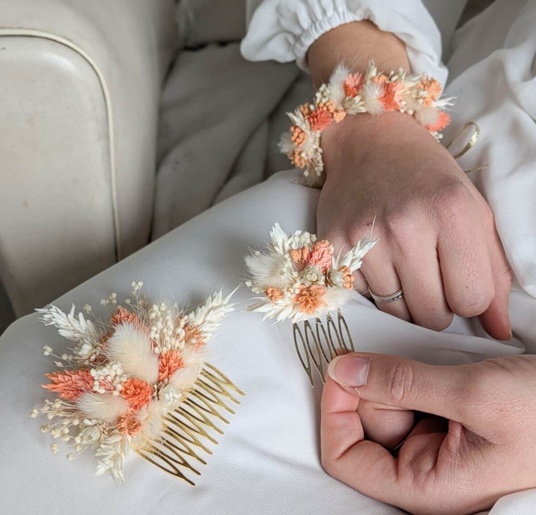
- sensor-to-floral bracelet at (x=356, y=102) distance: 0.444 meters
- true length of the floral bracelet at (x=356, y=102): 0.095 meters
